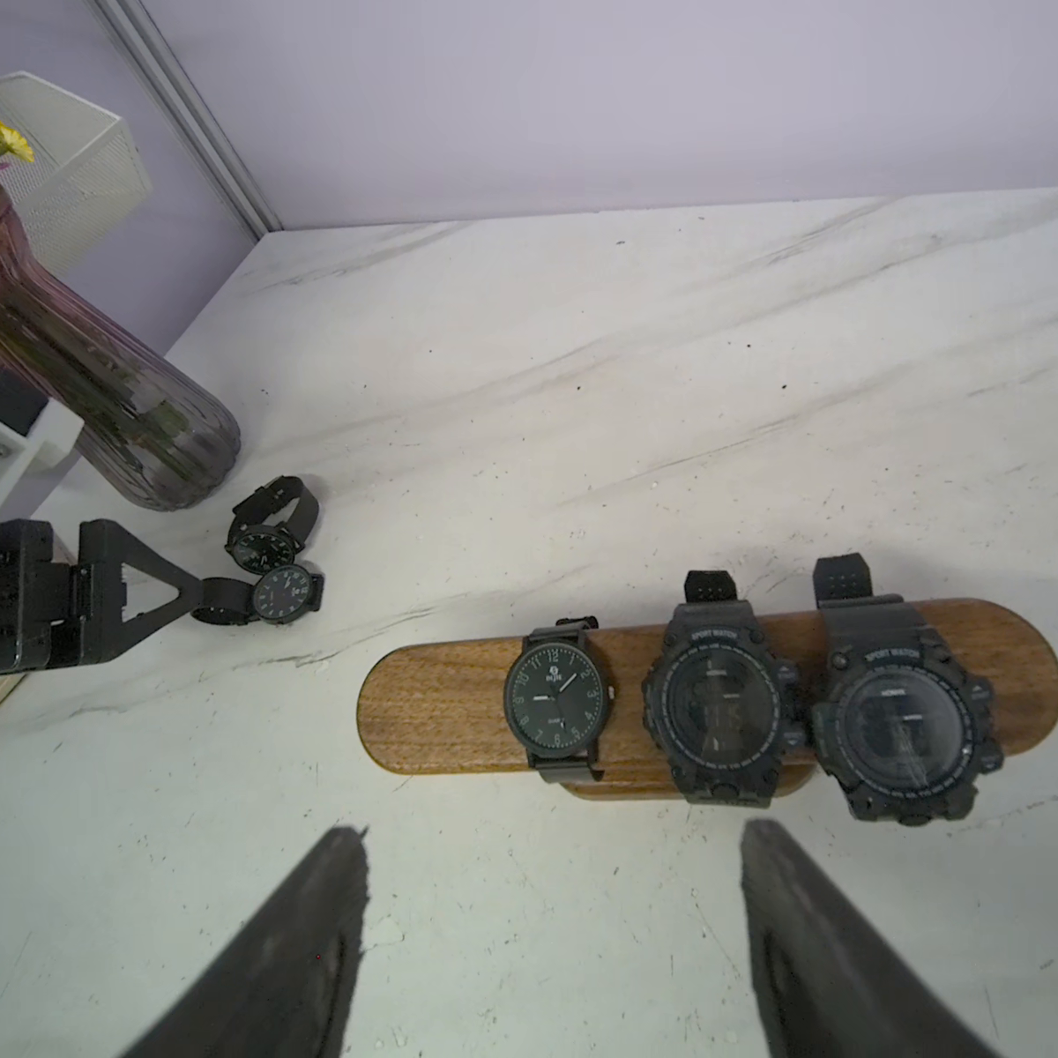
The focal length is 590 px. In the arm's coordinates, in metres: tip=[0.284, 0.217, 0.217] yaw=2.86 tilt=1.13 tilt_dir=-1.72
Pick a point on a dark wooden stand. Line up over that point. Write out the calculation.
Dark wooden stand: at (429, 703)
Spot straight below the gripper: (684, 946)
Error right in the picture ≈ -0.084 m
Error up in the picture ≈ 0.074 m
Picture right, in the arm's axes = (cos(yaw), sin(yaw)) = (cos(2.86), sin(2.86)) = (-0.961, 0.278)
Picture up, in the arm's axes = (-sin(yaw), cos(yaw)) = (-0.278, -0.961)
Move = error right * picture right + error up * picture up = -0.084 * (-0.961, 0.278) + 0.074 * (-0.278, -0.961) = (0.060, -0.094) m
Target = tip + move = (0.284, 0.217) + (0.060, -0.094) = (0.344, 0.123) m
Distance to move = sqrt(0.060^2 + (-0.094)^2) = 0.112 m
Already lined up (within 0.02 m)? 0.112 >= 0.02, so no
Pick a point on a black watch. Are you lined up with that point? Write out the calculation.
Black watch: at (559, 692)
Spot straight below the gripper: (684, 946)
Error right in the picture ≈ -0.027 m
Error up in the picture ≈ 0.069 m
Picture right, in the arm's axes = (cos(yaw), sin(yaw)) = (cos(2.86), sin(2.86)) = (-0.961, 0.278)
Picture up, in the arm's axes = (-sin(yaw), cos(yaw)) = (-0.278, -0.961)
Move = error right * picture right + error up * picture up = -0.027 * (-0.961, 0.278) + 0.069 * (-0.278, -0.961) = (0.007, -0.074) m
Target = tip + move = (0.284, 0.217) + (0.007, -0.074) = (0.291, 0.143) m
Distance to move = sqrt(0.007^2 + (-0.074)^2) = 0.074 m
Lined up (within 0.02 m)? 0.074 >= 0.02, so no
